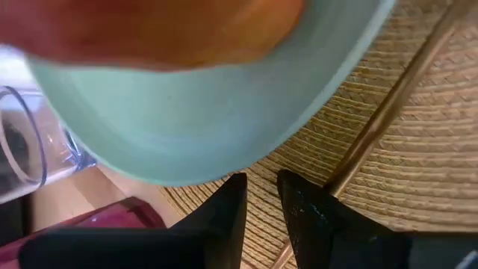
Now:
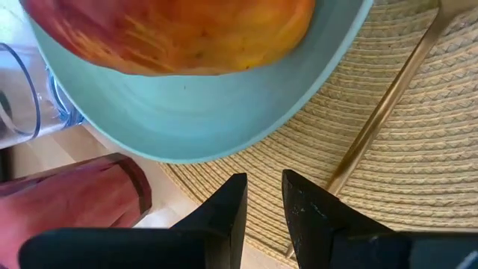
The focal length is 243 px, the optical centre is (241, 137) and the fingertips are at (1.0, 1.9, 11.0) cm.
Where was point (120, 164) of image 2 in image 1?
[135, 212]
